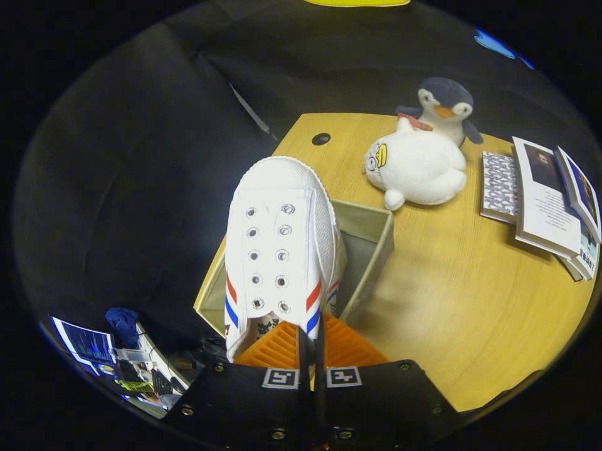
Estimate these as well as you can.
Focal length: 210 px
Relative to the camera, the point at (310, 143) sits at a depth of 56.9 cm.
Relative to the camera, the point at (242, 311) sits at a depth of 11.8 cm.
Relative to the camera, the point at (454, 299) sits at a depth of 25.9 cm.
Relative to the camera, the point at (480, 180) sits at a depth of 30.9 cm.
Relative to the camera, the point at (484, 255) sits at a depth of 25.9 cm.
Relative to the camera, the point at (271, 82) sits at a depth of 57.9 cm.
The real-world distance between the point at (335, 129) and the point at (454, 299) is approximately 58.3 cm.
